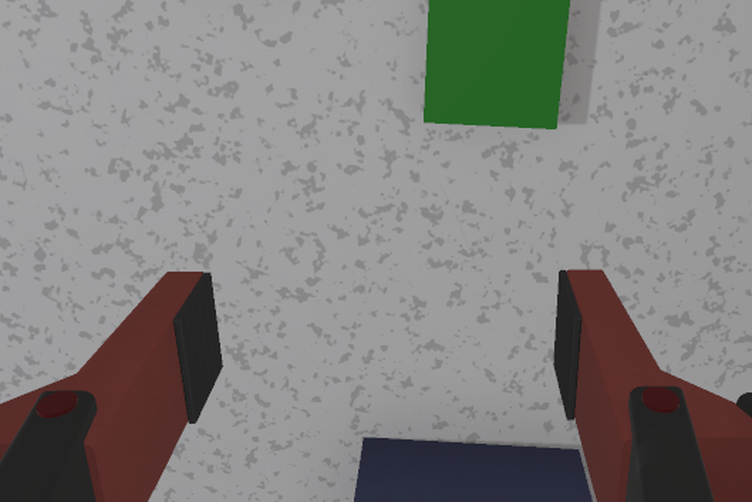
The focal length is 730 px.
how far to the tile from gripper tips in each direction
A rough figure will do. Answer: 3 cm right, 2 cm up and 16 cm forward, relative to the hand.
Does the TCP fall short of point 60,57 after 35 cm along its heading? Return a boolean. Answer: False
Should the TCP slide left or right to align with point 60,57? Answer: Left, as far as I can tell.
